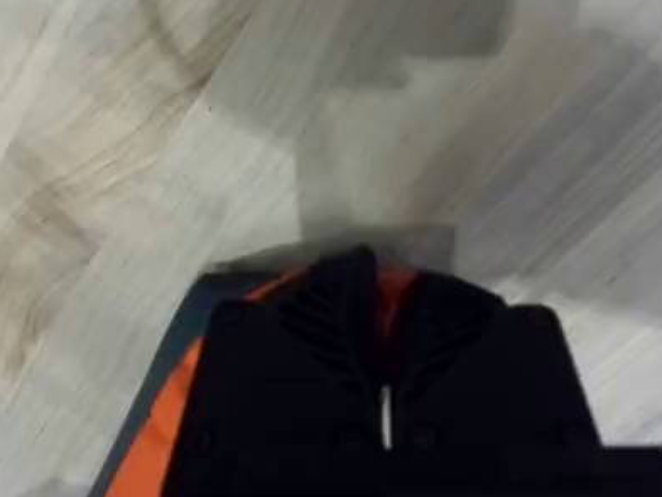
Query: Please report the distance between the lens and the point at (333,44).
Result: 0.198m
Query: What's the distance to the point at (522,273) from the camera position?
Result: 0.227m
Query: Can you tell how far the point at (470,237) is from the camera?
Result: 0.223m
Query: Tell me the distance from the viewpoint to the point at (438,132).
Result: 0.206m
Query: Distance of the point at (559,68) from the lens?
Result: 0.190m
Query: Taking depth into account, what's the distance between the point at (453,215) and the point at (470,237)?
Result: 0.011m
